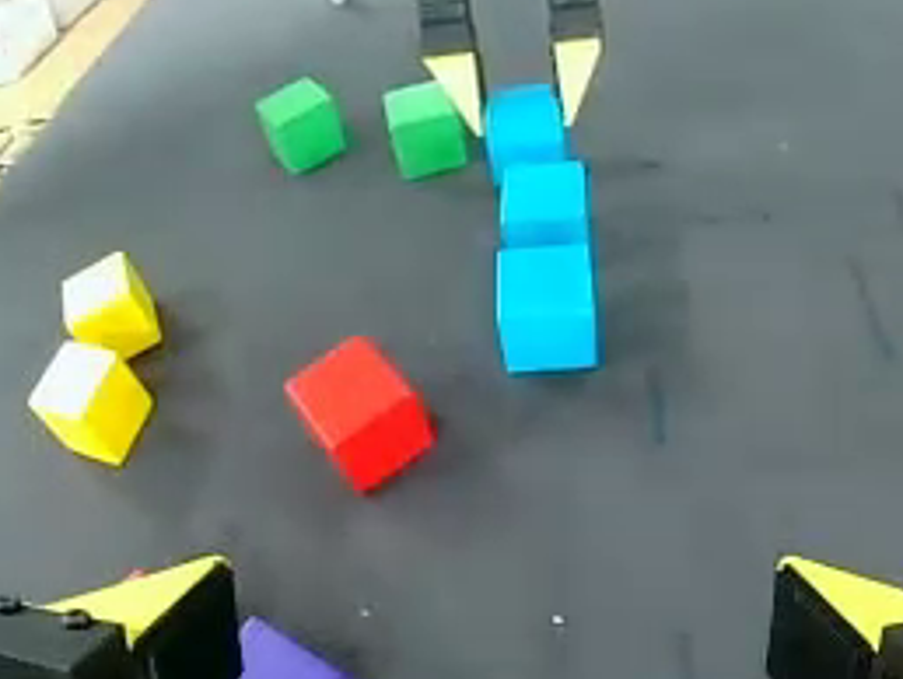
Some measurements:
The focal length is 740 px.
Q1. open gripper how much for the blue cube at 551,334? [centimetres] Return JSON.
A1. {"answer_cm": 2.9}

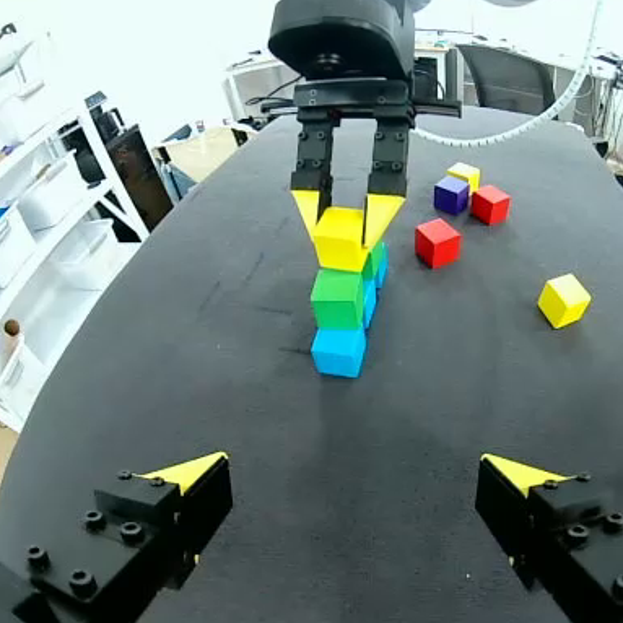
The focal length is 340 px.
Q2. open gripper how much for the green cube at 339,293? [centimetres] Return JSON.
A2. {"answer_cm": 3.4}

